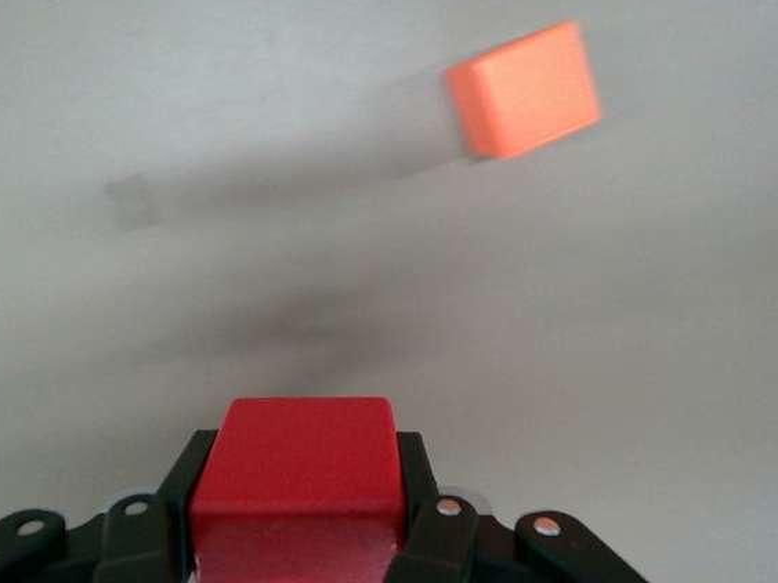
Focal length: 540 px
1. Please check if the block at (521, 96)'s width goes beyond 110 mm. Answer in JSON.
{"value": false}
